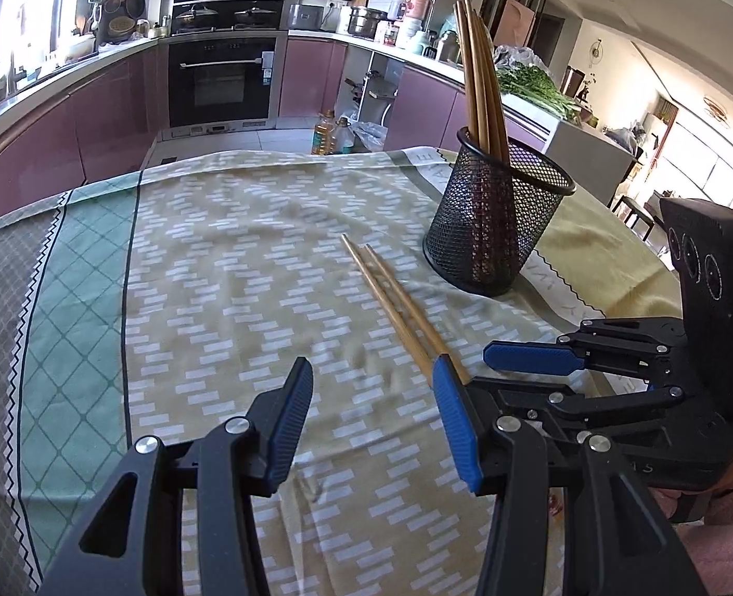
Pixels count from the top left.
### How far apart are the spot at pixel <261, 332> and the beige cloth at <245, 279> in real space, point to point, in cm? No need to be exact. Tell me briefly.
Estimated: 4 centimeters.

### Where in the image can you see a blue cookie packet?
This image doesn't seem to have a blue cookie packet in it.

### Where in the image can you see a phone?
I can't spot any phone.

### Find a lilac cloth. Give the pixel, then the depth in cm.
There isn't a lilac cloth in this view.

